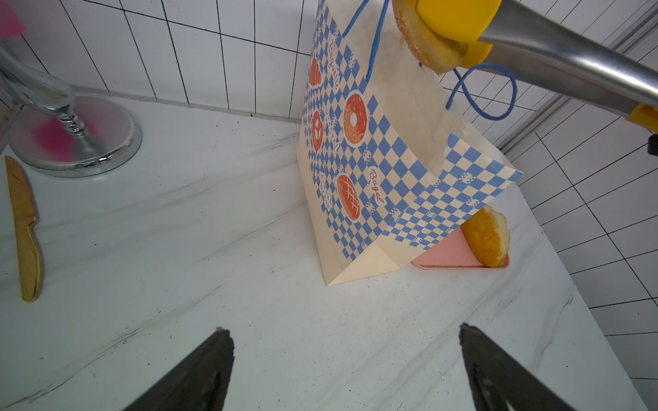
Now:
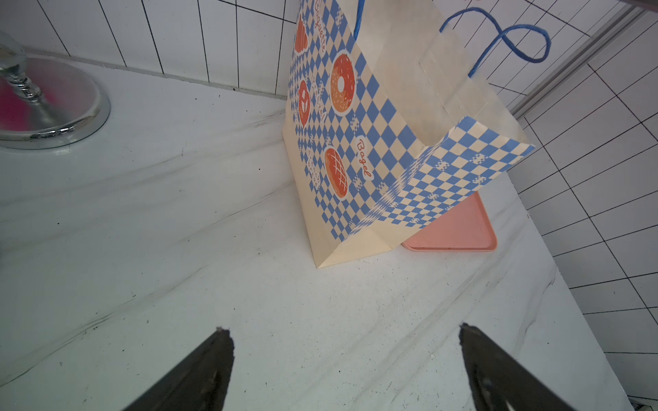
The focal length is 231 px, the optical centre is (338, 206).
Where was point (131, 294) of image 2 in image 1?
[157, 310]
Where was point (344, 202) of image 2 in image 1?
[357, 225]
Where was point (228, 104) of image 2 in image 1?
[246, 129]
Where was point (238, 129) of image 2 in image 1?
[254, 153]
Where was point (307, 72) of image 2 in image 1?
[320, 104]
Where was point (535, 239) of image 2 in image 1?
[550, 256]
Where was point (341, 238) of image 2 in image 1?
[353, 258]
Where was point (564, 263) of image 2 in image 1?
[582, 282]
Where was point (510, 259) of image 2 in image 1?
[524, 277]
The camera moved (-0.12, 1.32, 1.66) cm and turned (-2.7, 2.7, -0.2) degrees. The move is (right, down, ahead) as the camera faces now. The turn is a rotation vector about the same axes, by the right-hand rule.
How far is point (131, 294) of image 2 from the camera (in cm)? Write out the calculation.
In image 1: (157, 310)
Lens distortion: small
Corrected for the turn = (157, 310) rotated by (2.7, -2.7, 0.2) degrees = (142, 300)
Parallax in x = 142 - 131 = 11 px
Pixels from centre = 142 - 338 = -196 px
Depth = (focal length * move right - pixels from centre * move ahead) / parallax = (231 * (-0.12) - (-196) * 1.66) / 11 = (-27.72 - (-325.36)) / 11 = 297.64 / 11 = 27.1 cm
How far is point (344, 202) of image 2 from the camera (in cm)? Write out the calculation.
In image 1: (357, 225)
Lens distortion: small
Corrected for the turn = (357, 225) rotated by (2.7, -2.7, 0.2) degrees = (346, 214)
Parallax in y = 214 - 202 = 12 px
Pixels from centre = 214 - 206 = 8 px
Depth = (focal length * move down - pixels from centre * move ahead) / parallax = (231 * 1.32 - 8 * 1.66) / 12 = (304.92 - 13.28) / 12 = 291.64 / 12 = 24.3 cm
